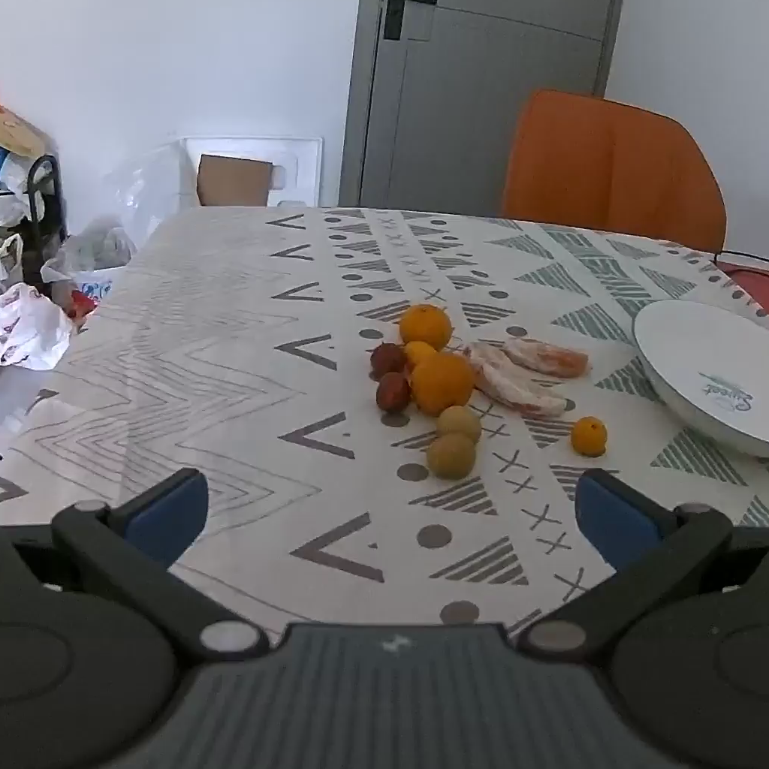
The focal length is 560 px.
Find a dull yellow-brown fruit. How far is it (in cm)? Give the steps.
Pixel: (452, 454)
Endpoints: (426, 456), (474, 456)
Size in the image = 474 - 426 = 48 px
Actual size ≈ 2.8 cm
Depth = focal length × actual size / size in the image = 560 × 2.8 / 48 = 32.7 cm
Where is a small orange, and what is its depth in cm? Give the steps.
Pixel: (423, 322)
Endpoints: (398, 321), (452, 330)
Size in the image = √((452 - 398)² + (330 - 321)²) = 55 px
Actual size ≈ 4.0 cm
Depth = focal length × actual size / size in the image = 560 × 4.0 / 55 = 40.7 cm
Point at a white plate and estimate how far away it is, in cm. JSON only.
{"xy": [719, 369], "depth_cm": 44.9}
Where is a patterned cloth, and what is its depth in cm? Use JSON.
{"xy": [222, 359], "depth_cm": 38.4}
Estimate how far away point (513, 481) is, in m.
0.323
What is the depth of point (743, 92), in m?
1.120
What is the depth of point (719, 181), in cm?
125.8
